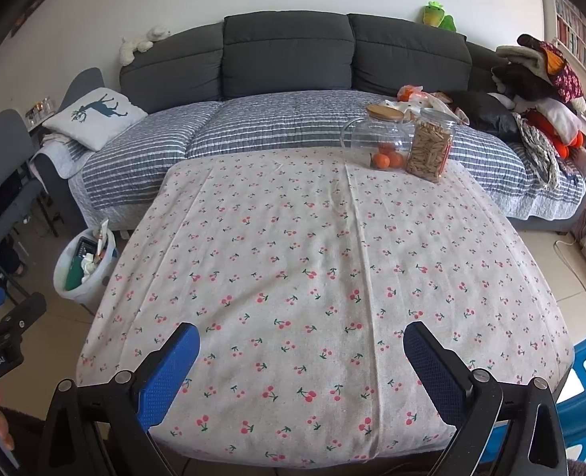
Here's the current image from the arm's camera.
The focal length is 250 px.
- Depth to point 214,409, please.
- I'd say 190 millimeters.
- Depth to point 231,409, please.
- I'd say 191 millimeters.
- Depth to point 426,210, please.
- I'd say 394 millimeters.
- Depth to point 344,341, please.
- I'd say 240 millimeters.
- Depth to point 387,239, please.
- I'd say 345 millimeters.
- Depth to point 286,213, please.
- I'd say 404 millimeters.
